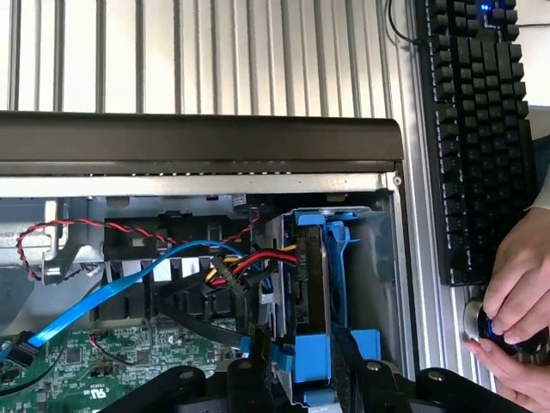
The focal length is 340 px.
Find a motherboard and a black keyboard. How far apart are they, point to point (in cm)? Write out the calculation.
Motherboard: pixel (84, 382), depth ≈ 29.5 cm
Black keyboard: pixel (478, 131), depth ≈ 38.3 cm
Offset in the image plane ≈ 46.8 cm
Depth offset = 38.3 - 29.5 = 8.8 cm
Total distance = √(offset in the image plane² + depth offset²) = √(46.8² + 8.8²) = 47.6 cm
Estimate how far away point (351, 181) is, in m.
0.199
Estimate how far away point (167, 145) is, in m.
0.183
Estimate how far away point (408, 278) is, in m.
0.200
